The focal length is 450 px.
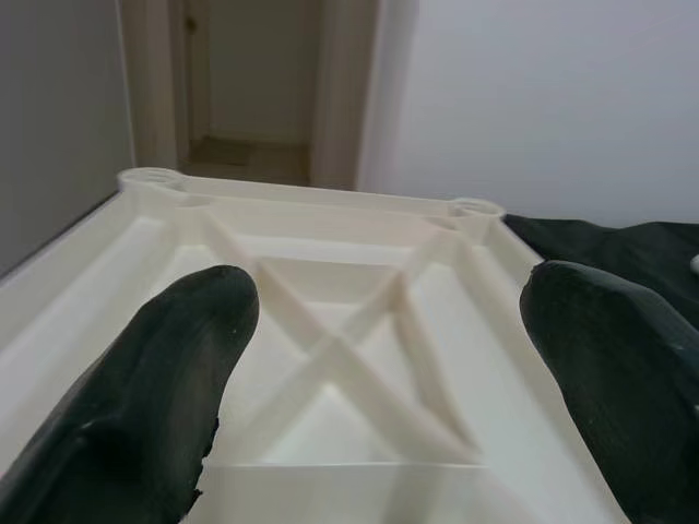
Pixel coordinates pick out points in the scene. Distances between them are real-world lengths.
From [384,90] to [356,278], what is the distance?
1.197 ft

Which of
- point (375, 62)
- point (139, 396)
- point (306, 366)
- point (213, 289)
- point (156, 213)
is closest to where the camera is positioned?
point (139, 396)

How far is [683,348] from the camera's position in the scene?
61 millimetres

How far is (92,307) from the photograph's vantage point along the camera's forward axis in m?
0.220

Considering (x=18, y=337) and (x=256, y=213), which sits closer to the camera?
(x=18, y=337)

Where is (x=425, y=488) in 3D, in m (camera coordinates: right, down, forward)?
(0.024, 0.079, 0.153)

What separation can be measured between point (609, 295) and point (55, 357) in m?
0.202

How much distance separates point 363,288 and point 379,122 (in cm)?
37.3

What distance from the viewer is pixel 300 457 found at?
0.514 ft

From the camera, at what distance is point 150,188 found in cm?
37.1

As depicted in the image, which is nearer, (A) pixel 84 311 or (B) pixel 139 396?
(B) pixel 139 396

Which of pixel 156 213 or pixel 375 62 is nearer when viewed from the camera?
pixel 156 213

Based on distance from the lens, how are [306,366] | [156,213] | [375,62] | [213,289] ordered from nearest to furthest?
[213,289], [306,366], [156,213], [375,62]

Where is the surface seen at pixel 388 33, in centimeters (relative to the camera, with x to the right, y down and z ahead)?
(4.0, -29.3, 56.6)

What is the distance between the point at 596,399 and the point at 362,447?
0.110 m

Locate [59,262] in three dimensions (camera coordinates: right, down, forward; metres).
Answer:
(-0.162, 0.001, 0.237)

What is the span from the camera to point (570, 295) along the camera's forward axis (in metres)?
0.083

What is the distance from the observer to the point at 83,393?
58mm

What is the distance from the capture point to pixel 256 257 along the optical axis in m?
0.317

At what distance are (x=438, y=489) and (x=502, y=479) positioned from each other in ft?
0.082

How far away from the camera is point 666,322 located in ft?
0.218

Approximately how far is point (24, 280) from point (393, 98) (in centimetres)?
44.2

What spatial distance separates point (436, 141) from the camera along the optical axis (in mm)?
557
